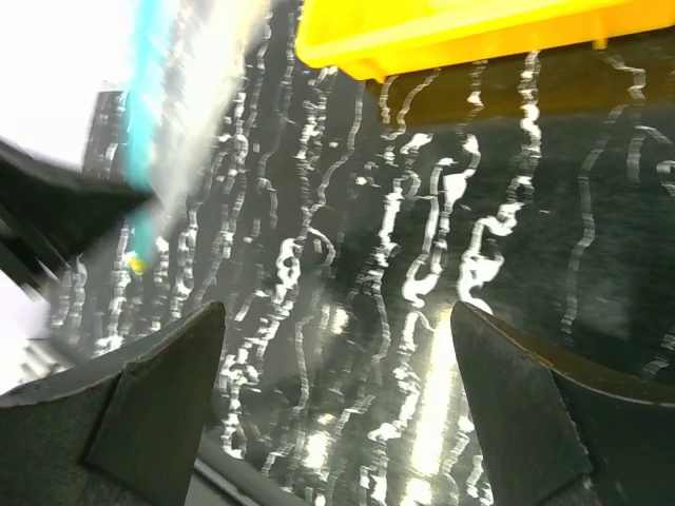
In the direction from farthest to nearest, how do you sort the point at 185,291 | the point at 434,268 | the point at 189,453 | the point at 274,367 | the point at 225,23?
the point at 225,23 > the point at 185,291 > the point at 274,367 > the point at 434,268 > the point at 189,453

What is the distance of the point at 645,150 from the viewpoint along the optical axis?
0.723ft

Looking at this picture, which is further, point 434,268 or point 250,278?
point 250,278

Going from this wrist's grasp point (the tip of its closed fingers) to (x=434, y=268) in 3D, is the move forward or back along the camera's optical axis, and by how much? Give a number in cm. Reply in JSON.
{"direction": "forward", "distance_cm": 13.4}

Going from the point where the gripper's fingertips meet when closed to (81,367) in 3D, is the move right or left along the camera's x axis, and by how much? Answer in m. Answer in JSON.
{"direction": "left", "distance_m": 0.054}

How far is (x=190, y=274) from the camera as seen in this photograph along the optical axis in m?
0.46

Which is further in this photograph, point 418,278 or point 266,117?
point 266,117

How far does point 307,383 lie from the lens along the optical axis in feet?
1.09

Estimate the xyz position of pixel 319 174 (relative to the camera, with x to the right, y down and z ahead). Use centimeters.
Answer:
(-2.0, -7.3, 36.2)

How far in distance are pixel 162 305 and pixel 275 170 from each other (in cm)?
21.7

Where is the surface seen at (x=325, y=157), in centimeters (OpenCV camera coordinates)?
(-1.4, -8.7, 36.1)

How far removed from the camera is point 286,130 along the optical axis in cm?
39.7

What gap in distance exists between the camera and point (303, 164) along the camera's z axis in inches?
14.80

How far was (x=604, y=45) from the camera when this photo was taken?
0.782ft

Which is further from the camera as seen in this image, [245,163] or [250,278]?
[245,163]

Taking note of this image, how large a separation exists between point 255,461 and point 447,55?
1.162 feet

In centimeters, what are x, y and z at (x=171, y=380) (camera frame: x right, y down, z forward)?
(-4.3, 3.1, 10.3)

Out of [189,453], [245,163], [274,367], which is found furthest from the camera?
[245,163]

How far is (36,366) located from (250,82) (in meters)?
0.60

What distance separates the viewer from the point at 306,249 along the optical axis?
357mm

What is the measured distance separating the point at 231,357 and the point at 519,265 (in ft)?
0.89

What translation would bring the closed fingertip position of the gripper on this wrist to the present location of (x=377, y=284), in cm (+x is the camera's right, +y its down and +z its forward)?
(2.8, 0.0, 16.0)

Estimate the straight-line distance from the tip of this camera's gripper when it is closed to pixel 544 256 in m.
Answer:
0.15

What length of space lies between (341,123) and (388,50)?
0.331 ft

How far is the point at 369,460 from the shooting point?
0.952ft

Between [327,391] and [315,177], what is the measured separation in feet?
0.59

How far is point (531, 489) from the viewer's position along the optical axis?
0.09 metres
